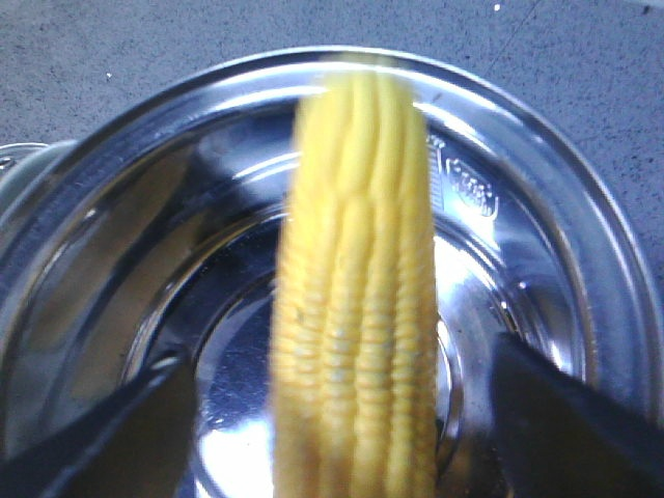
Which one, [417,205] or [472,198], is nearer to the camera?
[417,205]

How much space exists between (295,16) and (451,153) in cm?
32.6

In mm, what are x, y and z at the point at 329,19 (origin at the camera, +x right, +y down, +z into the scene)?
(-6, -193, 450)

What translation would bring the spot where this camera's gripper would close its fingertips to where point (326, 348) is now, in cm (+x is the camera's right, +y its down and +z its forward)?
(-0.3, -0.4, 1.0)

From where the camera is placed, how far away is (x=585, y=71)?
1.178 ft

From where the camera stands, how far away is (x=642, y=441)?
0.074 metres

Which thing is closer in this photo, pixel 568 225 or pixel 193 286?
pixel 568 225

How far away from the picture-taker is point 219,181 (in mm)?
243

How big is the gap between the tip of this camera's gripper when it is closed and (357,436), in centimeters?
1.7

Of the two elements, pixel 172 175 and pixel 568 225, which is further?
pixel 172 175

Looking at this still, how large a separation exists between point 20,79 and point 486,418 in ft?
1.767

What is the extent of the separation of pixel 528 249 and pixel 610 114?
0.211 m

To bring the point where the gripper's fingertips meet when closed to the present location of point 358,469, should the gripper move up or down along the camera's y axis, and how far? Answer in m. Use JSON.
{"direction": "down", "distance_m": 0.022}

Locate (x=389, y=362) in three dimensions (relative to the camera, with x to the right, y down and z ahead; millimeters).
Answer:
(13, 31, 126)

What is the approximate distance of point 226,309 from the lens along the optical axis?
261 millimetres

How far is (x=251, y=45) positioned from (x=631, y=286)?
39.6 cm

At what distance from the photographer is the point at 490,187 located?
18.8cm

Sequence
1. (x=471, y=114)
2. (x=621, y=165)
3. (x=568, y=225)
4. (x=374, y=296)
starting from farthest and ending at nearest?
(x=621, y=165) → (x=471, y=114) → (x=568, y=225) → (x=374, y=296)

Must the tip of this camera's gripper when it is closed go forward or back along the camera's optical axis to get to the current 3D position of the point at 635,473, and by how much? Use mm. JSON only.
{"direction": "back", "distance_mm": 51}

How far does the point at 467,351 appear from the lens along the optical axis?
0.210 meters

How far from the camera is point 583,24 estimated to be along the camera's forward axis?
1.256 feet

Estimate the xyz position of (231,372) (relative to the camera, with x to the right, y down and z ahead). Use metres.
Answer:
(-0.051, 0.066, 0.250)

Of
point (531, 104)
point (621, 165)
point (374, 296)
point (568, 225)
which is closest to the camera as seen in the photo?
point (374, 296)

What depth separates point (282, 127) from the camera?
0.755 ft

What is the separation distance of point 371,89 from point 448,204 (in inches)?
3.16

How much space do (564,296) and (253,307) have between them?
0.155m

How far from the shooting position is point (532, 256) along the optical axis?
0.177 metres
